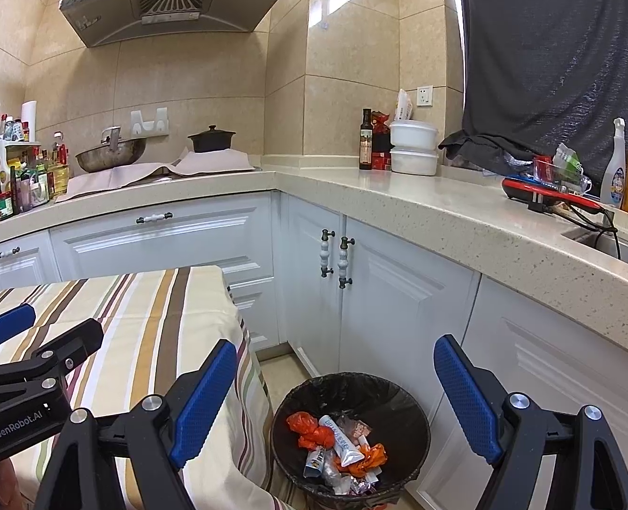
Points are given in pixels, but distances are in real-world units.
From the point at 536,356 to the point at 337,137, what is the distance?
3.249ft

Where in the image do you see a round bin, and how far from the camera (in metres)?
(406, 403), 0.465 metres

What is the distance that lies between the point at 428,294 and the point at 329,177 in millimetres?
416

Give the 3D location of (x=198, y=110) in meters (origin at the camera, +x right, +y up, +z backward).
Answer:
(-0.569, 0.701, -1.200)

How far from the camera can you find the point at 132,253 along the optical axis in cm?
78.3

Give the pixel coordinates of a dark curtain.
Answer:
(567, 54)

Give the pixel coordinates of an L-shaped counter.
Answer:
[425, 200]

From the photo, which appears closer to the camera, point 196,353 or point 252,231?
point 196,353

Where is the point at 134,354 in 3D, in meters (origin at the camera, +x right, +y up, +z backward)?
(-0.255, -0.135, -0.334)

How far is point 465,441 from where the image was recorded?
370 mm

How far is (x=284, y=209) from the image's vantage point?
3.096 ft

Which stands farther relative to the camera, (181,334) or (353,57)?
(353,57)

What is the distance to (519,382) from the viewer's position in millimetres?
284

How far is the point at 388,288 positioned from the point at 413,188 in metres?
0.207

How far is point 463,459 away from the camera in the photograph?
37.2 cm

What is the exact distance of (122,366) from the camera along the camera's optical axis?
12.03 inches

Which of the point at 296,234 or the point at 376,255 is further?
the point at 296,234

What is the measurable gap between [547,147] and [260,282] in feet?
3.503

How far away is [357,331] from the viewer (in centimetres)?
64.6

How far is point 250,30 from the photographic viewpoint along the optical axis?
112.7 cm
